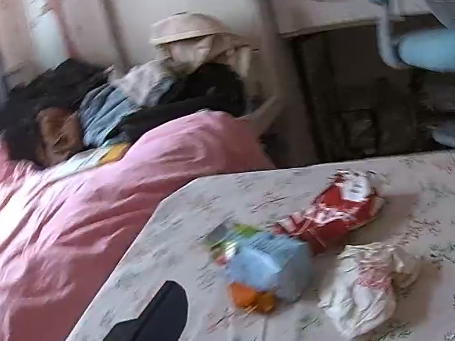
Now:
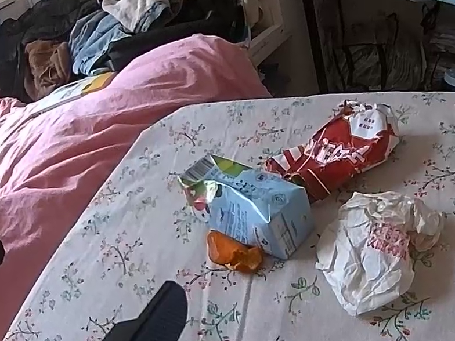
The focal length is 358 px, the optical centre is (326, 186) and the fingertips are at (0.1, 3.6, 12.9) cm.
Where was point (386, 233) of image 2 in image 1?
[372, 274]
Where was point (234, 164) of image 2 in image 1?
[248, 228]
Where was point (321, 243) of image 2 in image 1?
[321, 287]
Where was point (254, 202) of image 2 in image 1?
[266, 256]
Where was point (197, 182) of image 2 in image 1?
[216, 243]
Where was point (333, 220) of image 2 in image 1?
[331, 268]
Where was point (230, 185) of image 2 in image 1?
[245, 244]
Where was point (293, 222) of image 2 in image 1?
[298, 272]
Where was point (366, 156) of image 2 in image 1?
[356, 215]
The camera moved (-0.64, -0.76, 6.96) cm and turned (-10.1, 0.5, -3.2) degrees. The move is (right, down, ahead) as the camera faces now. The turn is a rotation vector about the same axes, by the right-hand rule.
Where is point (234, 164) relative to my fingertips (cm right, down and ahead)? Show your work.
In image 1: (248, 228)
Lens distortion: small
Without the rotation = (248, 228) rotated by (10.1, -0.5, 3.2) degrees = (245, 160)
Parallax in x = 245 − 234 = 11 px
Pixels from centre = 245 − 326 = -81 px
Depth = (focal length × move right − pixels from centre × move ahead) / parallax = (358 × (-0.64) − (-81) × 6.96) / 11 = (-229.12 − (-563.76)) / 11 = 334.64 / 11 = 30.4 cm
Right of the camera ≈ -8.0 cm
Down from the camera ≈ -1.9 cm
From the fingertips = (right, down, depth) − fingertips = (-8.0, -1.9, 30.4) − (0.1, 3.6, 12.9) = (-8.1, -5.5, 17.5) cm
Between the fingers? no
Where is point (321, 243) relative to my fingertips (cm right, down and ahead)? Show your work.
In image 1: (321, 287)
Lens distortion: too large to triangulate
Estimated depth ≈ 26.5 cm
Right of the camera = (x − centre x) × depth / focal length = (321 − 326) × 26.5 / 358 = -0.4 cm
Down from the camera = (y − centre y) × depth / focal length = (243 − 186) × 26.5 / 358 = 4.2 cm
From the fingertips = (right, down, depth) − fingertips = (-0.4, 4.2, 26.5) − (0.1, 3.6, 12.9) = (-0.5, 0.6, 13.6) cm
Between the fingers? no
